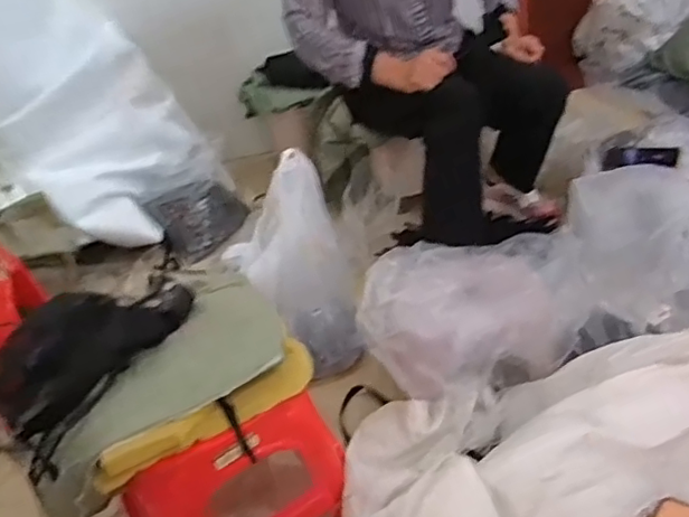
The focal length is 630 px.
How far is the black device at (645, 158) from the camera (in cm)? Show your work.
Edges: (601, 158), (680, 155)
Actual span ≈ 18.2 cm
Span in pixels = √((680 - 601)² + (158 - 155)²) = 79 px
Distance from the camera = focal length · actual span / span in pixels = 630 · 18.2 / 79 = 145.1 cm
